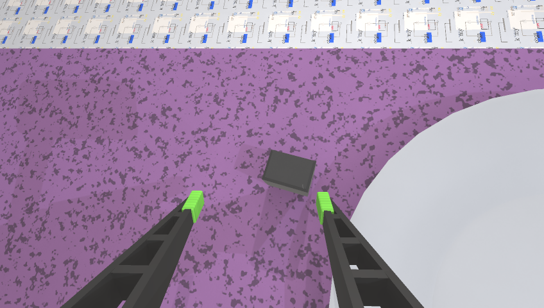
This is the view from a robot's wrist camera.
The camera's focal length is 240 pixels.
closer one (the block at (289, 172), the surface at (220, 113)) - The block at (289, 172)
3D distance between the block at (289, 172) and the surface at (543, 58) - 17.4 centimetres
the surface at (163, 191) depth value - 16.1 centimetres
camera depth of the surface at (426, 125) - 14.9 centimetres
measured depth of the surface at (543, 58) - 15.0 centimetres
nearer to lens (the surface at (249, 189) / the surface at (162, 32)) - The surface at (249, 189)
